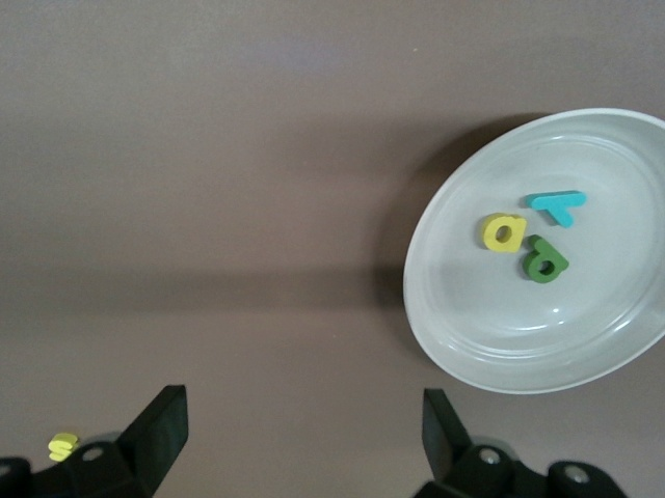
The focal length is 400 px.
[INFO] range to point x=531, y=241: 26 cm
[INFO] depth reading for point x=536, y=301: 29 cm
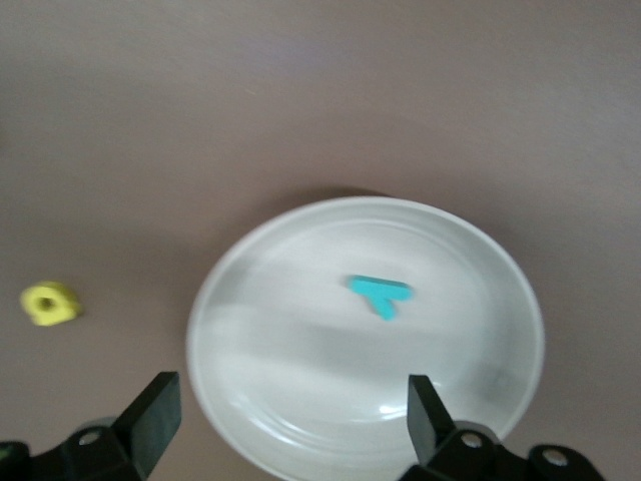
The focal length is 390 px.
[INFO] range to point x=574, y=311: 23 cm
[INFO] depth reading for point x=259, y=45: 19 cm
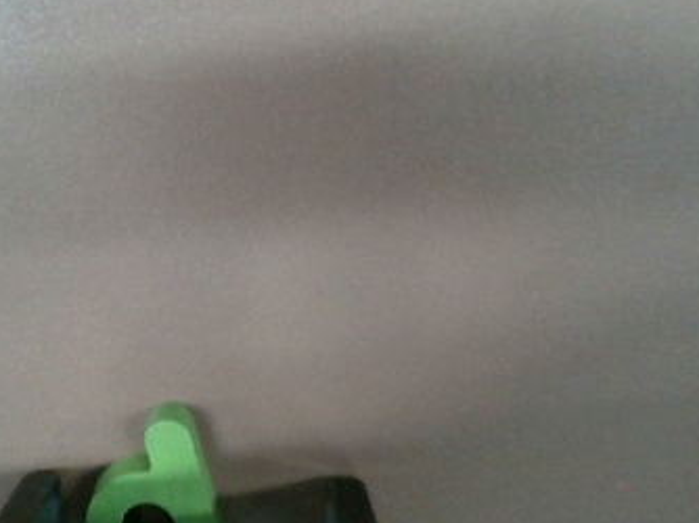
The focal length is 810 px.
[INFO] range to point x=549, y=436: 16 cm
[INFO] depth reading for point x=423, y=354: 15 cm
